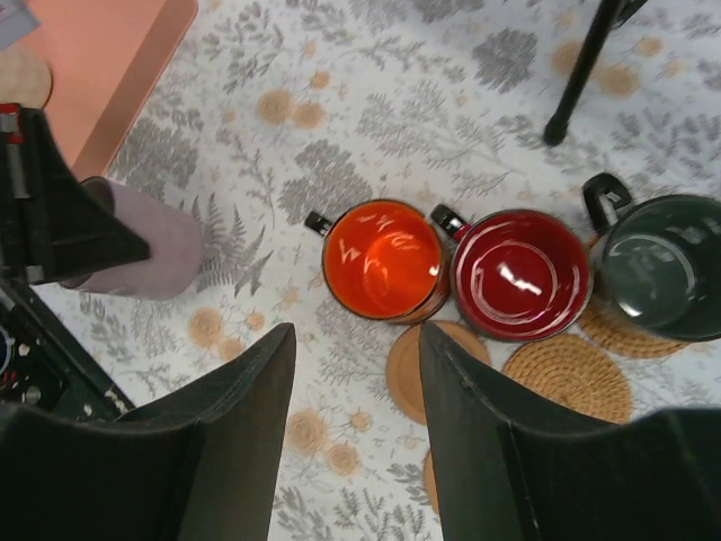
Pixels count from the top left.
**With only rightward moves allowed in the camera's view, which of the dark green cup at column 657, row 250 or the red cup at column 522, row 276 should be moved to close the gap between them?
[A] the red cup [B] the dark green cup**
[A] the red cup

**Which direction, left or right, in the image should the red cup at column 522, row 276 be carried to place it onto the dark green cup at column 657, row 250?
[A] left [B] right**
[B] right

